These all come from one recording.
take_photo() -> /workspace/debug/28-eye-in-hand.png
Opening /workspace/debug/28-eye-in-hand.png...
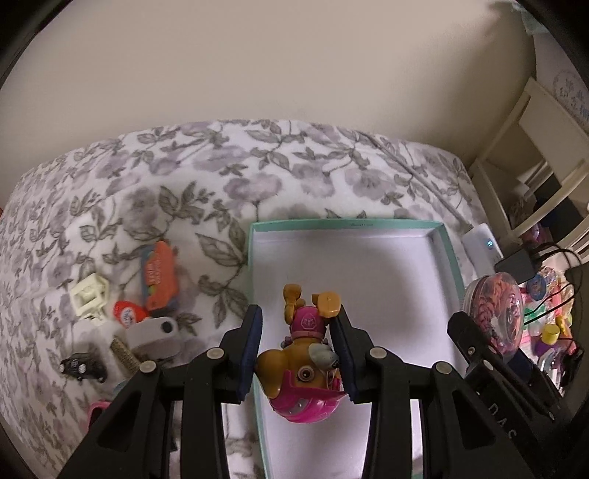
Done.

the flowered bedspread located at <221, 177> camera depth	26.5 centimetres
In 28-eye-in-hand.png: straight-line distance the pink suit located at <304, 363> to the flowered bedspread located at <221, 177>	24.8 centimetres
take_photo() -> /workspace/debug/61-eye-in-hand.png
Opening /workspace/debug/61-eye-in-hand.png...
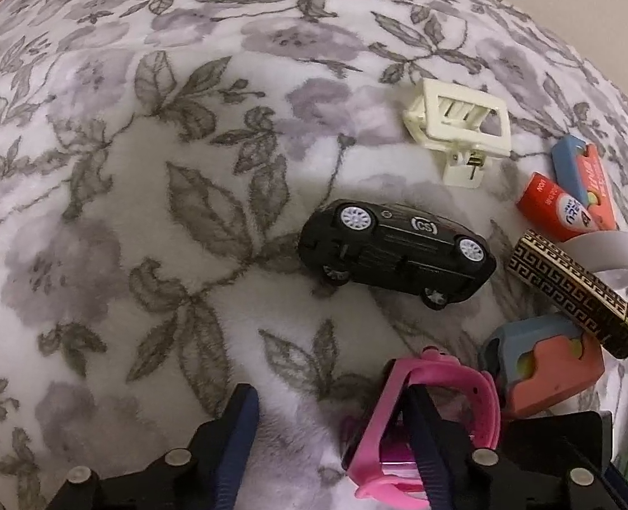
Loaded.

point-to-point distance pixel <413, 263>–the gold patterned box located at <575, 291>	8.2 centimetres
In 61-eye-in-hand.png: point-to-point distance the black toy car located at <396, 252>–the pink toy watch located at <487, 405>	6.8 centimetres
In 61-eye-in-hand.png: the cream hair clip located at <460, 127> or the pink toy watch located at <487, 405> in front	the pink toy watch
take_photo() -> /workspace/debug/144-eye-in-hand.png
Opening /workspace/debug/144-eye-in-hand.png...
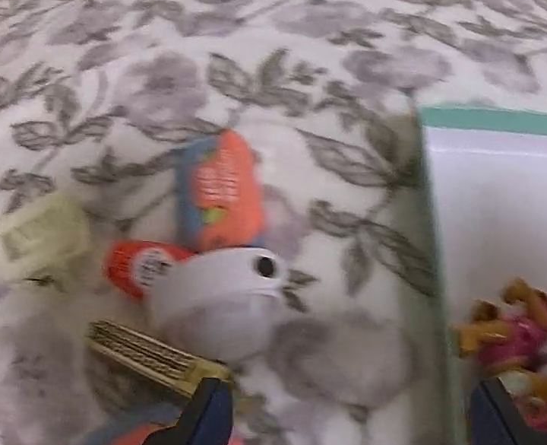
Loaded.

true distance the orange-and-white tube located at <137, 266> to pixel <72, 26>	28.3 centimetres
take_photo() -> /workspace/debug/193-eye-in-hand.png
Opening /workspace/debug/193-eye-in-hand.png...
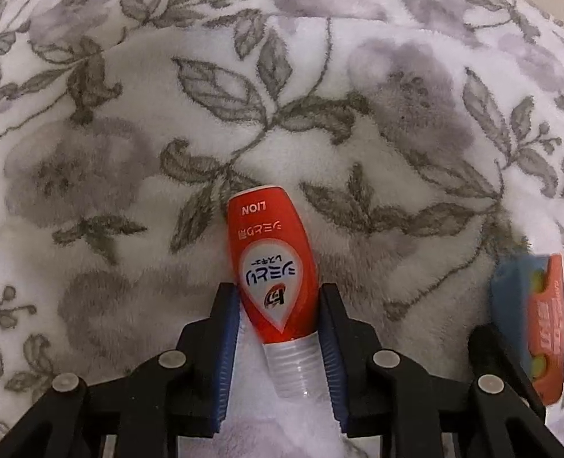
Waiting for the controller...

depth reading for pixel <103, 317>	11.8 centimetres
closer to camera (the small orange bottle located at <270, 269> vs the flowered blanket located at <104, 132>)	the small orange bottle
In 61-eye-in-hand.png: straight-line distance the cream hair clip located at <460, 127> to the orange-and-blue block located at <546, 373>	12.5 centimetres
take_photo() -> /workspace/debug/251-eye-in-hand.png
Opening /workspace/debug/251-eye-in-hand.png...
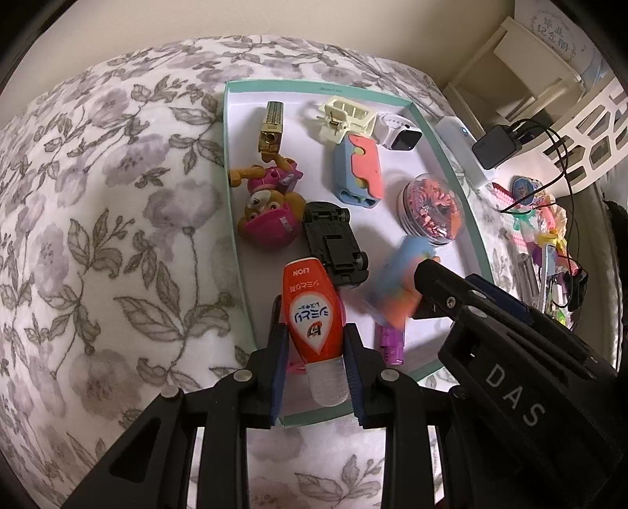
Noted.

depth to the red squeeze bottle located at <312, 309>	11.1 centimetres
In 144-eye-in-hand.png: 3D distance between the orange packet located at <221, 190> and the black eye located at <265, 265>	5.7 centimetres
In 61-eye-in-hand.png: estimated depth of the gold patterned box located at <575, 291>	12.0 centimetres
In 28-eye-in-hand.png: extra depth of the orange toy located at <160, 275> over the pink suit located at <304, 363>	10.3 centimetres
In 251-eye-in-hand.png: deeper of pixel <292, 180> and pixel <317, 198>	pixel <317, 198>
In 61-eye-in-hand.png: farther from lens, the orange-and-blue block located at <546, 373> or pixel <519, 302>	pixel <519, 302>
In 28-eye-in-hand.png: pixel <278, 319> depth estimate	20.0 centimetres
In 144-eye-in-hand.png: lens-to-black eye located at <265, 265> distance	17.7 centimetres
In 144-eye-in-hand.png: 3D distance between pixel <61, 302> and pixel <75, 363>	3.5 centimetres
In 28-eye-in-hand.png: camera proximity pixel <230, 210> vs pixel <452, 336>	pixel <452, 336>
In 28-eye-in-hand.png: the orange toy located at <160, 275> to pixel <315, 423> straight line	19.8 centimetres
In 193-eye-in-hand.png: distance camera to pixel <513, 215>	14.6 centimetres
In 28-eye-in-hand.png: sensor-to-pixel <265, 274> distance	21.7 centimetres
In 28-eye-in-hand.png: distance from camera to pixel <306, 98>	30.6 centimetres
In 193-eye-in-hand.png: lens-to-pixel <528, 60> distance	17.7 centimetres
